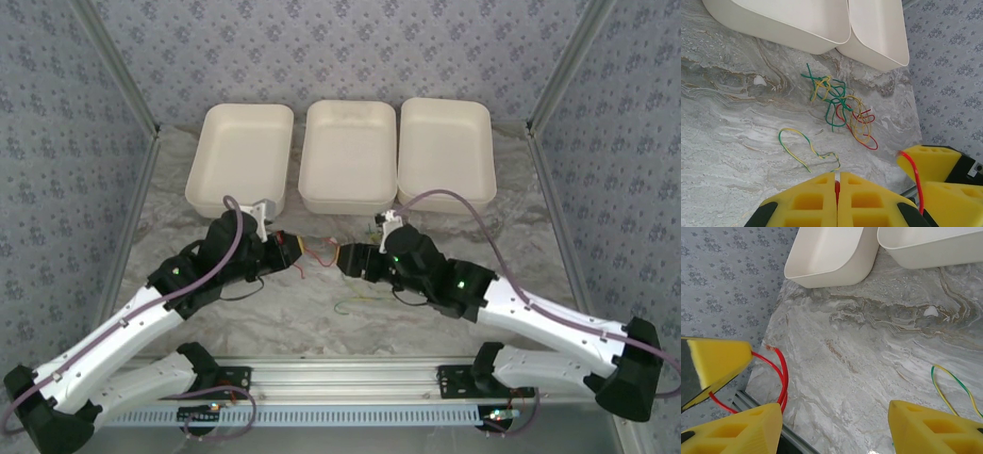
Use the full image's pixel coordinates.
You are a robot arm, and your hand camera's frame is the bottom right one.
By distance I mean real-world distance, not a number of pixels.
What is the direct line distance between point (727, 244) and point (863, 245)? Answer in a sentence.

The real-world distance between point (727, 244) and point (863, 245) is approximately 485 mm.

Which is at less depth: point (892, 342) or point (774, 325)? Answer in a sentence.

Looking at point (892, 342) and point (774, 325), what sits nearer the lens is point (892, 342).

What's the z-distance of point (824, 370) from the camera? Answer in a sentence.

Point (824, 370) has a depth from the camera of 405 mm.

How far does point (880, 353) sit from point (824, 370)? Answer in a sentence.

The segment joining point (824, 370) and point (880, 353) has a length of 136 mm.

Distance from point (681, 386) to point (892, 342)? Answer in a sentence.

The estimated distance from point (681, 386) to point (892, 342) is 286 mm.

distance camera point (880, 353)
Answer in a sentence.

The depth of point (880, 353) is 327 mm.

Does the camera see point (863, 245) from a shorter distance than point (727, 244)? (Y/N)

Y

